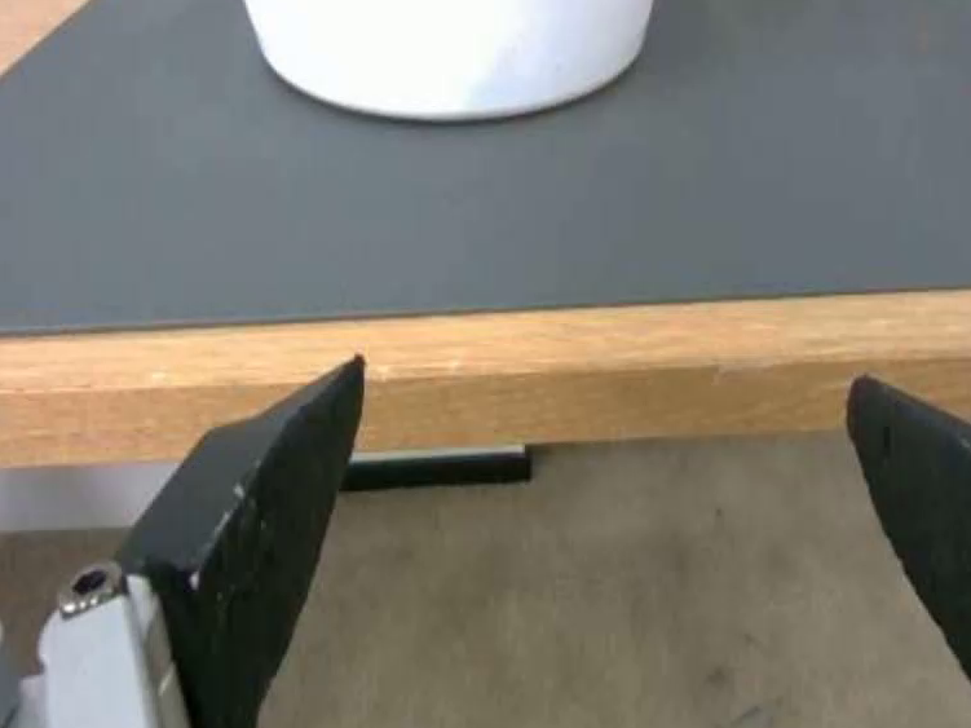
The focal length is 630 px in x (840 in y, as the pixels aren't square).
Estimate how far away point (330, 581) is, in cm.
100.8
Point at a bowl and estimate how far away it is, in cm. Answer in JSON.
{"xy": [454, 20], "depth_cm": 22.3}
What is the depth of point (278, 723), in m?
0.876
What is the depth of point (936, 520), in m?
0.104
